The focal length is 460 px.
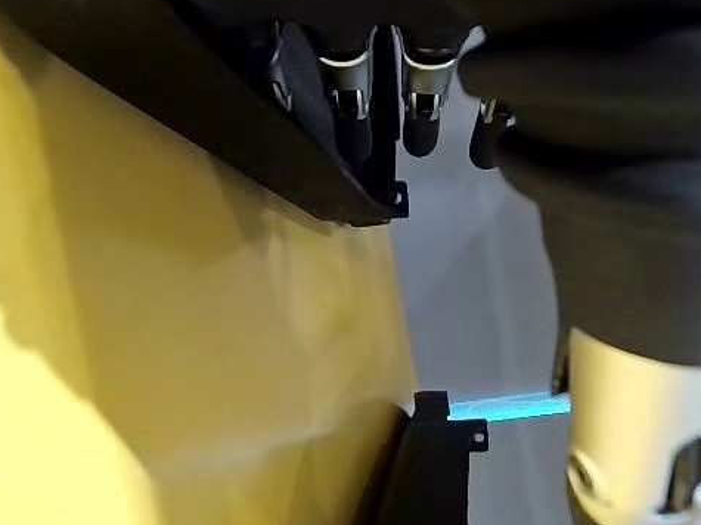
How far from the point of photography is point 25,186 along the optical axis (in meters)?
0.100

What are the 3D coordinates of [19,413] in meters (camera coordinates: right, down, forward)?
(-0.062, 0.028, 0.090)

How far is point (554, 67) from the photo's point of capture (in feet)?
0.177

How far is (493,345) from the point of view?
68.2 centimetres

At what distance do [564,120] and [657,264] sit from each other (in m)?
0.023

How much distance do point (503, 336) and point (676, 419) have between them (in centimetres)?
64.2

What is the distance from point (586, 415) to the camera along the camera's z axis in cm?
8.0

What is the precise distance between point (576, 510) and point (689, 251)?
0.216 feet

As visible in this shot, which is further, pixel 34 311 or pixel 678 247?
pixel 34 311

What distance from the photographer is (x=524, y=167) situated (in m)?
0.065

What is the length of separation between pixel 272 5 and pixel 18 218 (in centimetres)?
6.6

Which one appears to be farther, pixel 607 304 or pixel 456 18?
pixel 456 18

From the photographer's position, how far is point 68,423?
99 millimetres

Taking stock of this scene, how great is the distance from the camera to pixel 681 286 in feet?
0.194

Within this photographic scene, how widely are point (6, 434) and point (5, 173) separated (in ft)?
0.165

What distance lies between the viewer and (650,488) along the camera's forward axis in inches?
3.15

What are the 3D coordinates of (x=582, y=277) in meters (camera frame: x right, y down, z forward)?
(0.035, 0.002, 0.068)

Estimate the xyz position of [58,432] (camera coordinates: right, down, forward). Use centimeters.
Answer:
(-5.9, 3.4, 9.6)

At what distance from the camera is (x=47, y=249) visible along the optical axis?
0.335 feet

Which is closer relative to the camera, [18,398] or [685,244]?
[685,244]
